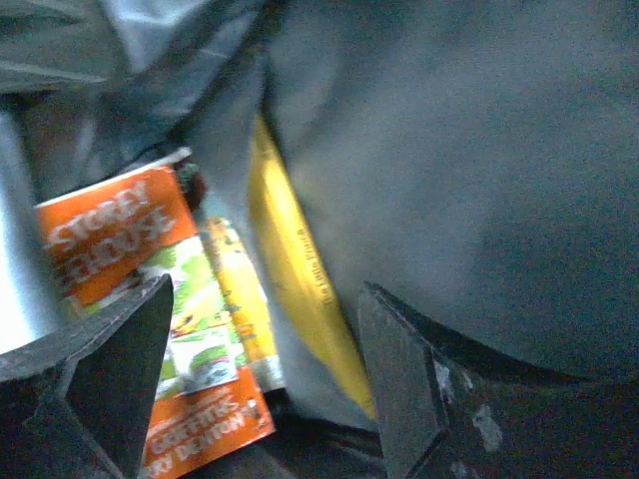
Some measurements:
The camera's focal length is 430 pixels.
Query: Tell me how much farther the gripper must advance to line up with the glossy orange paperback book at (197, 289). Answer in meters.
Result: ~0.080 meters
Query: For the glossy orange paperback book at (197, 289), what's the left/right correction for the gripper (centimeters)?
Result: left 4.8 centimeters
